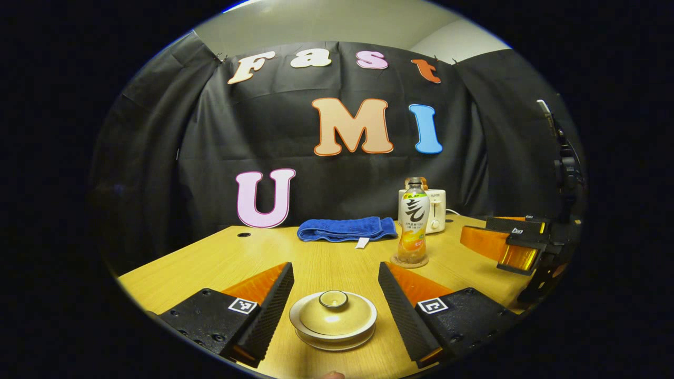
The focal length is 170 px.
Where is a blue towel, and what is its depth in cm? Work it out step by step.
Pixel: (335, 230)
Endpoints: (297, 231), (394, 227)
Size in the image = √((394 - 297)² + (231 - 227)²) = 97 px
Real size ≈ 32.3 cm
Depth = focal length × real size / size in the image = 170 × 32.3 / 97 = 56.6 cm
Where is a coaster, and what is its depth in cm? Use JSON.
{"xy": [424, 261], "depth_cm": 28.7}
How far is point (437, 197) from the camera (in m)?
0.437
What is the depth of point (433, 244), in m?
0.379
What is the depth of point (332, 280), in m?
0.264
